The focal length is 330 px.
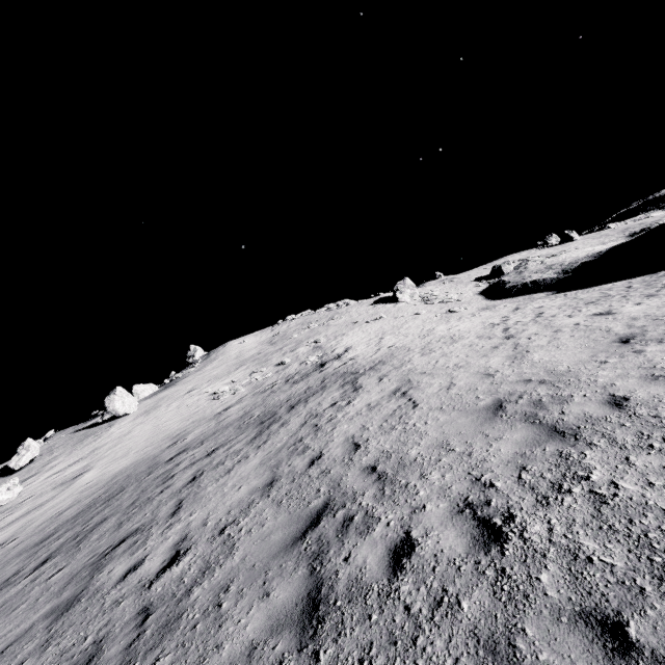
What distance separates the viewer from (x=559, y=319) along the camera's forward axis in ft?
44.3

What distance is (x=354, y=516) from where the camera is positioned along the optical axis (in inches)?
197

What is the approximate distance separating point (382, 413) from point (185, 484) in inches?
251

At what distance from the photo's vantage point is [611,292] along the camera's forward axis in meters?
19.0

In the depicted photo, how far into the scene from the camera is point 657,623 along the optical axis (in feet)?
7.33

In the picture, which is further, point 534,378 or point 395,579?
point 534,378

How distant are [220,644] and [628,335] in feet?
34.2

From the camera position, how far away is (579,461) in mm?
4168

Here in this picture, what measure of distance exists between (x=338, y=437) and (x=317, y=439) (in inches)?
31.9

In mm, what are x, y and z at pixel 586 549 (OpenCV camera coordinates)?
(2289, 1952, 2996)

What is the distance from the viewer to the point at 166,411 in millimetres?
25125

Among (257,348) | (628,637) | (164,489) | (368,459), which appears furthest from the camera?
(257,348)

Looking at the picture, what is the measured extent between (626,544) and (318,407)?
9.69 meters

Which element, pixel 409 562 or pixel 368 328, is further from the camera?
pixel 368 328

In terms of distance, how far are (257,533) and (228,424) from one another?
34.9 feet

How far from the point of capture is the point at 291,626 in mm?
3590

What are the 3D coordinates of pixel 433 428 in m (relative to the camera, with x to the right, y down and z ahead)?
(2.11, 2.00, 6.93)

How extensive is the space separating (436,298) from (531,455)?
3689 cm

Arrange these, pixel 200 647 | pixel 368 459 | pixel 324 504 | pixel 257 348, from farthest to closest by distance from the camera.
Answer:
1. pixel 257 348
2. pixel 368 459
3. pixel 324 504
4. pixel 200 647

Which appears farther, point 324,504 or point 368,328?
point 368,328

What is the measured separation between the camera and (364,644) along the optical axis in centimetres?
303

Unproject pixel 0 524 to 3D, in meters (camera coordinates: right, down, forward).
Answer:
(-15.03, 8.68, 15.05)

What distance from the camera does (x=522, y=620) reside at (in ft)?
8.66
